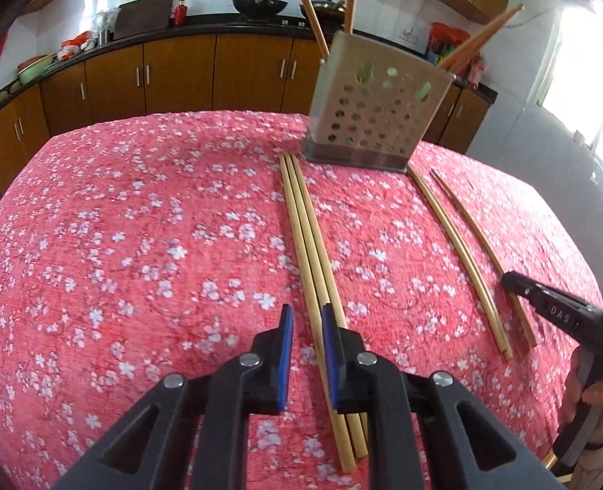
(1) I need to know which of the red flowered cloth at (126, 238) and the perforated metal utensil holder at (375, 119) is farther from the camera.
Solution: I think the perforated metal utensil holder.
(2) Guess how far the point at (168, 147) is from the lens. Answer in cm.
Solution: It's about 23.5 cm away.
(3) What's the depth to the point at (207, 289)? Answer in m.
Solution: Somewhere near 0.141 m.
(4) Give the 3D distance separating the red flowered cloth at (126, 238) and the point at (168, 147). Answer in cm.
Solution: It's about 13.5 cm.
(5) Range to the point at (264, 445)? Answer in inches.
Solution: Looks like 3.6 in.
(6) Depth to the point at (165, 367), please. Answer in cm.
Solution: 10.6 cm or so.
